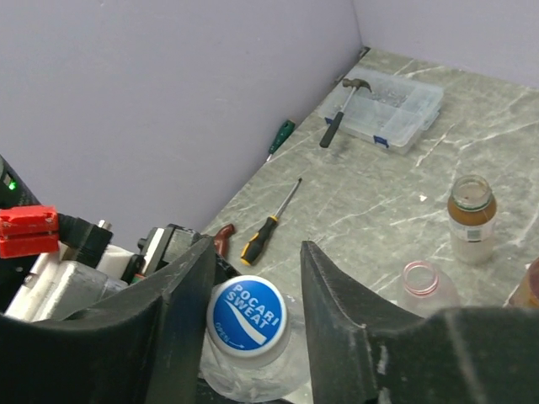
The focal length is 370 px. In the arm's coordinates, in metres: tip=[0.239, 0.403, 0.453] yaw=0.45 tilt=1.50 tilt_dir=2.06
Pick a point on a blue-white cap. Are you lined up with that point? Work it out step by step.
Blue-white cap: pixel (247, 313)
Spot straight below the gripper: (418, 390)
Error right in the picture ≈ 0.000 m
Error up in the picture ≈ -0.029 m, after correcting for the viewing angle (in raw pixels, the point is above the landing spot)
Picture right, in the arm's axes = (cos(yaw), sin(yaw)) = (cos(0.45), sin(0.45)) = (0.900, 0.435)
Picture up, in the arm's axes = (-sin(yaw), cos(yaw)) = (-0.435, 0.900)
Move = error right × picture right + error up × picture up = 0.000 × (0.900, 0.435) + (-0.029) × (-0.435, 0.900) = (0.013, -0.026) m
New position = tip + move = (0.239, 0.403) + (0.013, -0.026) = (0.252, 0.377) m
Distance to move = √(0.013² + (-0.026)²) = 0.029 m
Lined up (within 0.02 m)? 0.029 ≥ 0.02, so no
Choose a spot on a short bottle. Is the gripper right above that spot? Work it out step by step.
Short bottle: pixel (470, 202)
Spot straight below the gripper: (418, 390)
Error right in the picture ≈ 0.113 m
Error up in the picture ≈ 0.163 m
Picture right, in the arm's axes = (cos(yaw), sin(yaw)) = (cos(0.45), sin(0.45)) = (0.900, 0.435)
Picture up, in the arm's axes = (-sin(yaw), cos(yaw)) = (-0.435, 0.900)
Move = error right × picture right + error up × picture up = 0.113 × (0.900, 0.435) + 0.163 × (-0.435, 0.900) = (0.031, 0.196) m
New position = tip + move = (0.239, 0.403) + (0.031, 0.196) = (0.270, 0.599) m
Distance to move = √(0.031² + 0.196²) = 0.198 m
Lined up (within 0.02 m)? 0.198 ≥ 0.02, so no
